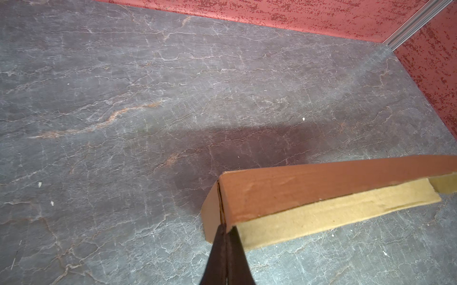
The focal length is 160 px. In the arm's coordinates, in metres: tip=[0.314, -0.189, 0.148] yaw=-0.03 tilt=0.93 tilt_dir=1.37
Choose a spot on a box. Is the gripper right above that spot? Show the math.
Box: at (283, 203)
Spot straight below the gripper: (202, 229)
Offset right in the picture ≈ 0.035 m
Offset up in the picture ≈ 0.015 m
Picture right, in the arm's axes = (cos(yaw), sin(yaw)) = (cos(-0.03), sin(-0.03)) = (1.000, -0.030)
Picture up, in the arm's axes = (-sin(yaw), cos(yaw)) = (0.030, 1.000)
Move = offset right × picture right + offset up × picture up = 0.035 × (1.000, -0.030) + 0.015 × (0.030, 1.000) = (0.035, 0.014) m
New position = tip + move = (0.314, -0.189) + (0.035, 0.014) = (0.349, -0.175) m
Distance to move = √(0.035² + 0.014²) = 0.038 m
Lined up (within 0.02 m)? 0.038 ≥ 0.02, so no
